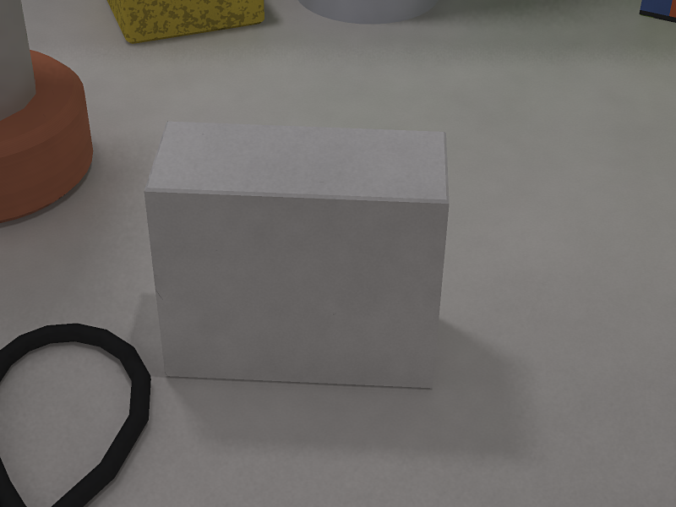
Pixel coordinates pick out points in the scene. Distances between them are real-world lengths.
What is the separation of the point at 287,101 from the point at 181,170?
0.18 m

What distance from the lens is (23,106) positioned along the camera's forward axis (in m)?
0.43

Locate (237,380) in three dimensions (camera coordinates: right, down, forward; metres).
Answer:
(-0.033, 0.041, 0.367)

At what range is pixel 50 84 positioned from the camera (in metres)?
0.45

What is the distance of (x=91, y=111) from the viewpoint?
49.6 cm

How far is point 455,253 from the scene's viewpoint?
0.42 meters

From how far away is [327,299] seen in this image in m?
0.34

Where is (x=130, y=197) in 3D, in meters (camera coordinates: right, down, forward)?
(-0.082, -0.022, 0.446)

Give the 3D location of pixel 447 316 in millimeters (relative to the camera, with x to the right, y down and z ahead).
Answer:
(38, 22, 392)

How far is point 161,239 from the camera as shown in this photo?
332 millimetres

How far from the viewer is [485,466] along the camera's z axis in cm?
34.0

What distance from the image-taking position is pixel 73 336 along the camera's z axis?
376 mm

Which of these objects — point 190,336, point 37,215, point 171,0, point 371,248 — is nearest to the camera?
point 371,248

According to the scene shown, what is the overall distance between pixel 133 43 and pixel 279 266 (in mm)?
247

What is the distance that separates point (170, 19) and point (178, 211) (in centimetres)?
24.1

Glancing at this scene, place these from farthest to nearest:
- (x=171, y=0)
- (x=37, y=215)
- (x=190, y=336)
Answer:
(x=171, y=0), (x=37, y=215), (x=190, y=336)

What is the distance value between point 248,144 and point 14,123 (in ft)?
0.41

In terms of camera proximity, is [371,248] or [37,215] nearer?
[371,248]

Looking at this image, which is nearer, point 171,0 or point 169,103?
point 169,103

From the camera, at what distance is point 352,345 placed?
35.4cm

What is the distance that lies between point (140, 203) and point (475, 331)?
5.65 inches

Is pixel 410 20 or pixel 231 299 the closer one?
pixel 231 299
